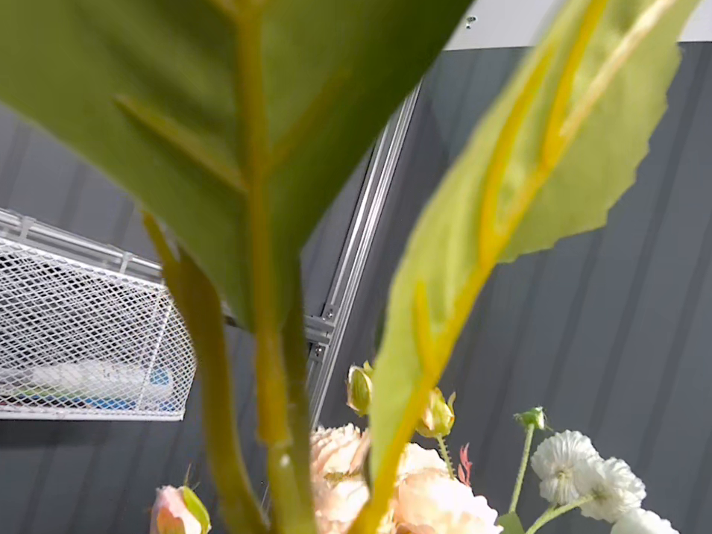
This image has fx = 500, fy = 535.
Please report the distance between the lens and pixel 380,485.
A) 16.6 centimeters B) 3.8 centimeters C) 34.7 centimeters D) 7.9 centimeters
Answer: D) 7.9 centimeters
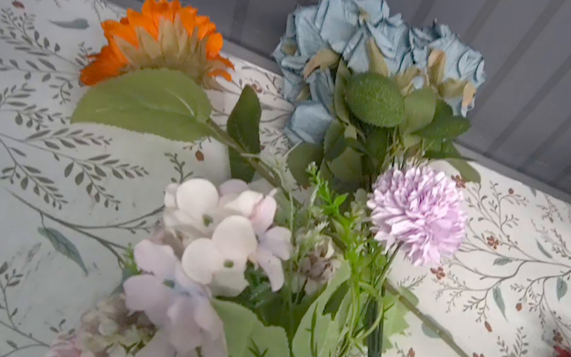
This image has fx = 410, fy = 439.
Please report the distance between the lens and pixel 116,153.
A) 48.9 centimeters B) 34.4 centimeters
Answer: B) 34.4 centimeters
